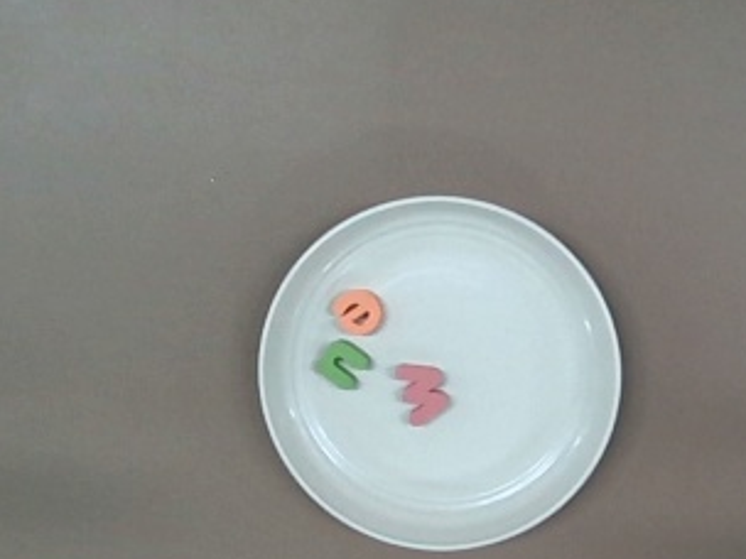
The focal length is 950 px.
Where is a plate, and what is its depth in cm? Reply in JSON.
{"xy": [492, 305], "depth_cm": 53.0}
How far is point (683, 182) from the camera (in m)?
0.519
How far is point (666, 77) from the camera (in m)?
0.506
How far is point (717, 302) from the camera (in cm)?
53.4
